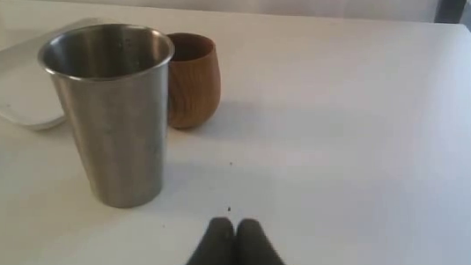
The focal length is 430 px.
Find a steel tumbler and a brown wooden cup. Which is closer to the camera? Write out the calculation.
Steel tumbler: pixel (114, 114), depth ≈ 27.5 cm
Brown wooden cup: pixel (191, 80), depth ≈ 39.4 cm
Compare the depths: 27.5 < 39.4
Closer to the camera: steel tumbler
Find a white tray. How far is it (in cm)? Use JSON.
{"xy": [4, 82], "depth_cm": 50.5}
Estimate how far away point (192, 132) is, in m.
0.43
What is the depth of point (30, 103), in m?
0.47
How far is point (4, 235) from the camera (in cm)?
31.9
